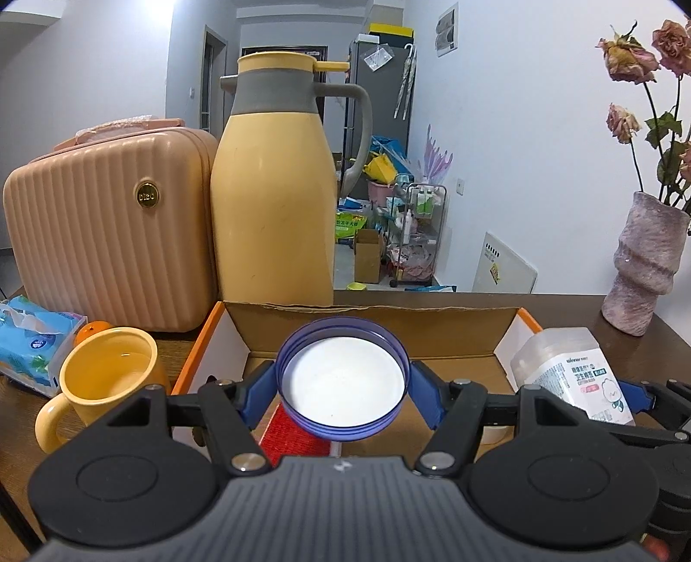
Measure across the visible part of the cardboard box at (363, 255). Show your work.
Physical size ≈ 17.0 cm
Endpoints: (354, 255), (381, 257)
Size in pixels = √((381 - 354)² + (257 - 255)²) = 27 px
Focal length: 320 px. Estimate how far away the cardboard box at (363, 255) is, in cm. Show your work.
Depth = focal length × physical size / size in pixels = 320 × 17.0 / 27 = 201.5 cm
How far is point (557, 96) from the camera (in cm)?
77.5
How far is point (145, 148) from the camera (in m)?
0.238
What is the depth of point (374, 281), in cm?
208.4
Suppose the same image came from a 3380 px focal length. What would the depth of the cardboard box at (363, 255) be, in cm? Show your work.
Depth = focal length × physical size / size in pixels = 3380 × 17.0 / 27 = 2128.1 cm
